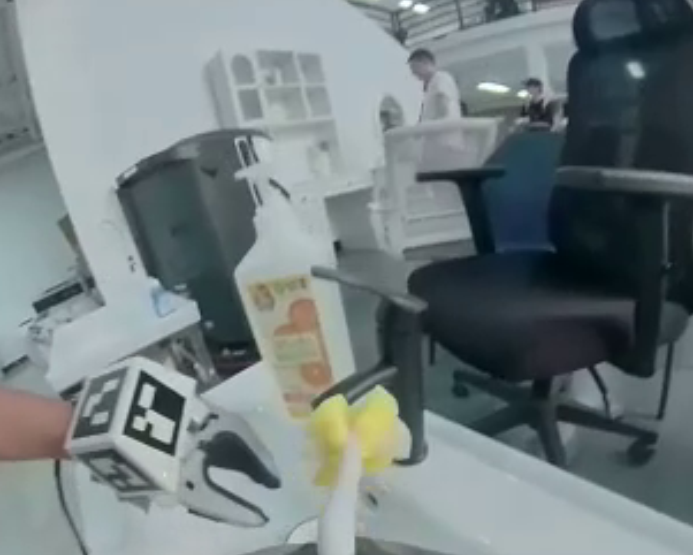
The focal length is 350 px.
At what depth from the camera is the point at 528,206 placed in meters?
1.236

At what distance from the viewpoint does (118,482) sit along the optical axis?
199mm

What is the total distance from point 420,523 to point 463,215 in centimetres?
141.1

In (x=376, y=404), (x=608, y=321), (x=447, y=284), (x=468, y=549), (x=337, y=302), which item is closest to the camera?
(x=376, y=404)

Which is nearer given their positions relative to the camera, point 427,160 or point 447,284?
point 447,284

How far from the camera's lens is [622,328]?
52.0cm

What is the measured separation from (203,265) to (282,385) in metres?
1.276

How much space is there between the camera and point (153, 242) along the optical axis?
1.613 metres

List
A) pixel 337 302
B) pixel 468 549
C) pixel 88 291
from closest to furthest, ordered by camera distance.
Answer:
pixel 468 549, pixel 337 302, pixel 88 291

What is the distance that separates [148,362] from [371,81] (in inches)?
163.26

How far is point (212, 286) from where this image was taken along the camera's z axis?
5.085 ft

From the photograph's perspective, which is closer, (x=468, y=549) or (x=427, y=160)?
(x=468, y=549)

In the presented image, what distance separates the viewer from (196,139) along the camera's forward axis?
4.790 feet

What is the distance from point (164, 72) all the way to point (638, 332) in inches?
123.57

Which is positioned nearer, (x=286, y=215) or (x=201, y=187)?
(x=286, y=215)

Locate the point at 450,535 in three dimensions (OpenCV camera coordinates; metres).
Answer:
(0.097, 0.228, 0.251)

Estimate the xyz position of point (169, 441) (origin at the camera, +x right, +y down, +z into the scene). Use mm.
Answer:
(-128, 110, 212)

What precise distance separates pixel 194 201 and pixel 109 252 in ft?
2.082

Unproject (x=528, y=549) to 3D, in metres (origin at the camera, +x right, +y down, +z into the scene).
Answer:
(0.156, 0.216, 0.211)

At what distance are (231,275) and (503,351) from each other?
4.159 ft

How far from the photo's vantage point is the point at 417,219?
1.569m

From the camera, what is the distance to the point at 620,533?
196mm

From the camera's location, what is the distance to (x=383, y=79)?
12.640 ft
